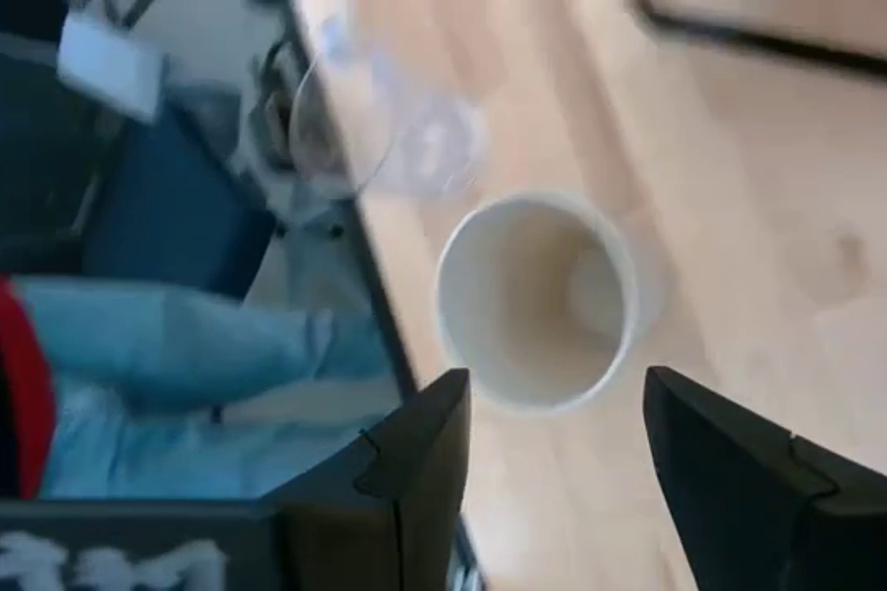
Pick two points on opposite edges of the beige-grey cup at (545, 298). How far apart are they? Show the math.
True size ≈ 8.0 cm
Edge pixels: (442, 340), (633, 264)
Size in pixels = √((633 - 442)² + (340 - 264)²) = 206 px
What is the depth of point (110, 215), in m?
1.146
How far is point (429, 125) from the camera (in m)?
0.334
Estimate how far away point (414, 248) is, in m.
0.354
